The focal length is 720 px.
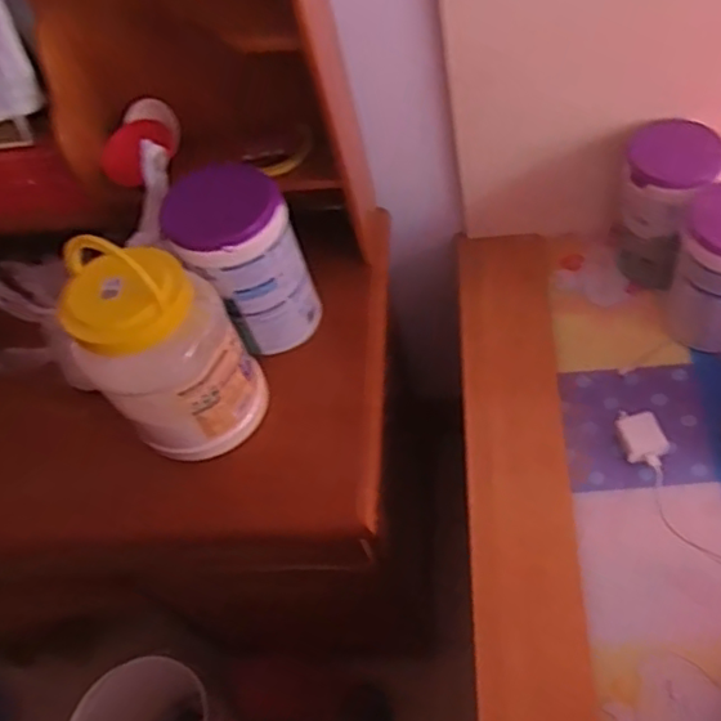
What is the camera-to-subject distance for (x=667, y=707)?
0.683 metres

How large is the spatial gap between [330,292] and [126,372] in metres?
0.342

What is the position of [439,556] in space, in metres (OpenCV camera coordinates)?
(0.159, 0.382, 1.338)

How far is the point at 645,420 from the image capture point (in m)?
0.876

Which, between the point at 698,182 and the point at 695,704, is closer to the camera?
the point at 695,704

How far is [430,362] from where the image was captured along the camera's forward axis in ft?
4.323

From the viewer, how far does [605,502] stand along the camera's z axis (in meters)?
0.832

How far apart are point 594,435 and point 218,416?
0.463 m

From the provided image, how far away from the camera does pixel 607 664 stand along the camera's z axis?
0.722 metres

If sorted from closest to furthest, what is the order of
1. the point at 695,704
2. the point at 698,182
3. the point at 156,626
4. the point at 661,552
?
the point at 695,704 < the point at 661,552 < the point at 698,182 < the point at 156,626

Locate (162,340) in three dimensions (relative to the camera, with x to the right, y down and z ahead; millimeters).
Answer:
(-184, -14, 754)

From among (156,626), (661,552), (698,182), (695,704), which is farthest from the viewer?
(156,626)

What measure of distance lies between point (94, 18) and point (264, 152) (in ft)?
0.719

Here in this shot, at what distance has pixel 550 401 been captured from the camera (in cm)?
95.1

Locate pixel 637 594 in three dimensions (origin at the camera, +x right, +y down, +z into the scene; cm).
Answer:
(31.9, 26.9, 75.6)

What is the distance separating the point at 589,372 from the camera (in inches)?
37.81

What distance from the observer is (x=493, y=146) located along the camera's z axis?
1.050m

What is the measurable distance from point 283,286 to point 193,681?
2.752 feet

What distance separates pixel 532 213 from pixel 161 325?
0.611 m

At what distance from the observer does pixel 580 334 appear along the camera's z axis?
1016 millimetres

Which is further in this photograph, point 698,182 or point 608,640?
point 698,182

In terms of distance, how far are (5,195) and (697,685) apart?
1.068 m
